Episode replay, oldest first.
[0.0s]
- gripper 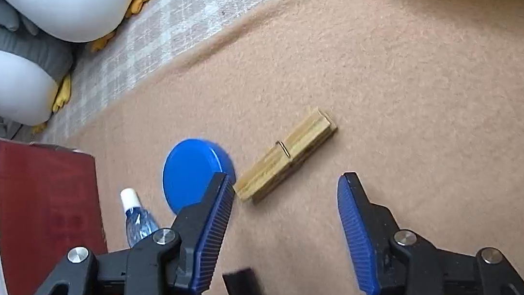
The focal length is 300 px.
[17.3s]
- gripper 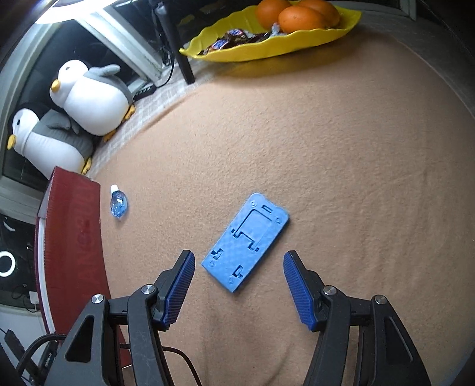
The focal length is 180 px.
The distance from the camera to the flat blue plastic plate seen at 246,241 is 0.142m.
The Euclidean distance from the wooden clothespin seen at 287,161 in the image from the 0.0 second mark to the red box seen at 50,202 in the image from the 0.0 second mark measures 0.203m.
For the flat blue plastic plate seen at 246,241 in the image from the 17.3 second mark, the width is 0.038m.
